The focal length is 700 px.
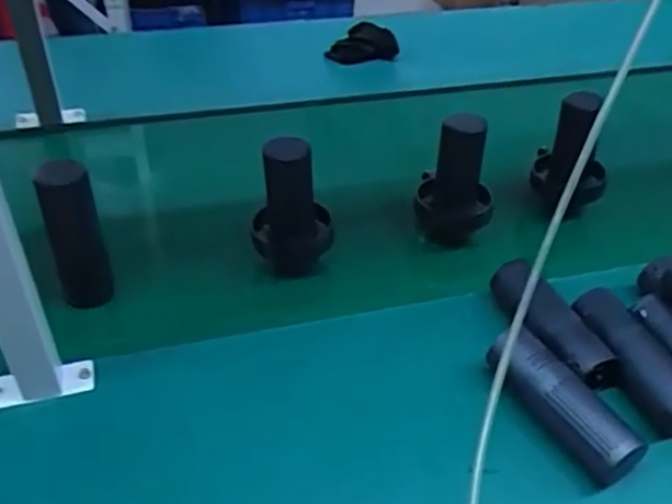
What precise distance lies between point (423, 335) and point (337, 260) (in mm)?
188

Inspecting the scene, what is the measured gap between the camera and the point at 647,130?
1.462 m

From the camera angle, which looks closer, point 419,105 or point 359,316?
point 359,316

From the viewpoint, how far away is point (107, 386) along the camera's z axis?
72.6 centimetres

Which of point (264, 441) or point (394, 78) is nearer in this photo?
point (264, 441)

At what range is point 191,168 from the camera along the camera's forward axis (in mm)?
1235

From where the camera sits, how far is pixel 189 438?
2.400 ft

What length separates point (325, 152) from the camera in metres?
1.238

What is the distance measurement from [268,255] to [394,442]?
260 mm

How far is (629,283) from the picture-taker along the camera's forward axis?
86.1cm

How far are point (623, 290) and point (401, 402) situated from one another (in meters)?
0.327

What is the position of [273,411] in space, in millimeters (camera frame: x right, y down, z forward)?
(-67, 170, 742)

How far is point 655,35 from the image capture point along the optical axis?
1.977 metres

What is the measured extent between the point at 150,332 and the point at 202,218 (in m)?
0.185

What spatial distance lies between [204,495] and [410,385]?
243 millimetres

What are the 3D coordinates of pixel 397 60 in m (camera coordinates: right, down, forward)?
(0.118, -0.367, 1.333)

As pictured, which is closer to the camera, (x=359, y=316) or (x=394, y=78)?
(x=359, y=316)

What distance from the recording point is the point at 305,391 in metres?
0.752

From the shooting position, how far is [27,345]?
0.648 meters

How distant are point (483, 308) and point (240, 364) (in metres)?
0.276

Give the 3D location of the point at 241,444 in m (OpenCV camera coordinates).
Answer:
(-0.099, 0.203, 0.734)

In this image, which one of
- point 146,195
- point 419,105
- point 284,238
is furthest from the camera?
point 146,195

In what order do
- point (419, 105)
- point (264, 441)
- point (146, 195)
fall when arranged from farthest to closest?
point (146, 195) > point (419, 105) > point (264, 441)
